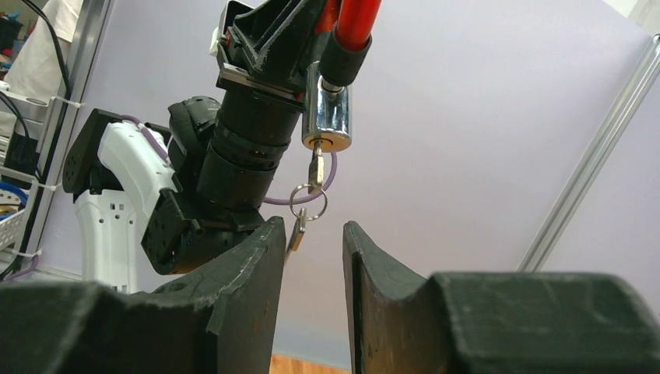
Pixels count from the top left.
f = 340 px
**Question:** How far in front of the tool tip does the key at pixel <314, 179> sit along the tool axis, ignoring sideways offset? Measure in inches.
**Answer:** 0.7 inches.

**Question:** Could you estimate how far the silvery lock cylinder is from the fingertips of the gripper?
A: 1.1 inches B: 2.0 inches
**Answer:** B

